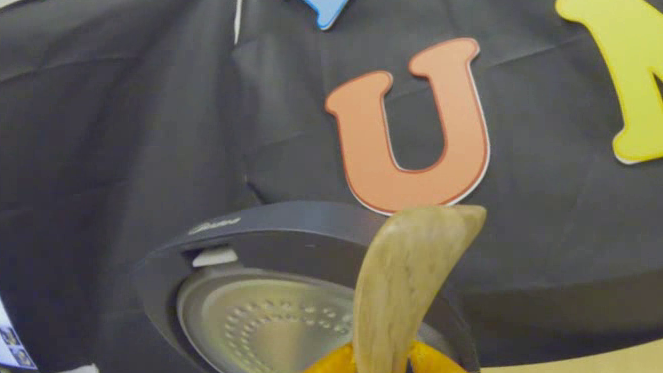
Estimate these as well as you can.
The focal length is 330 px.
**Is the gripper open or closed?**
Can't tell from this view

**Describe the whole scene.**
Colourful cut-out shapes, including a letter, are set against a creased black cloth. In front is a dark rounded appliance lid with a shiny metal disc full of small marks. A pale, wood-like piece with orange parts at its base rises from the bottom of the view.

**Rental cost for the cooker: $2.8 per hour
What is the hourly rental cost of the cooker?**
$2.8 per hour

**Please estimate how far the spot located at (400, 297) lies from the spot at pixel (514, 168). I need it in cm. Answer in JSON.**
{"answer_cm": 44}

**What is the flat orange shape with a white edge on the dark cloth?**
It is a cut-out letter U.

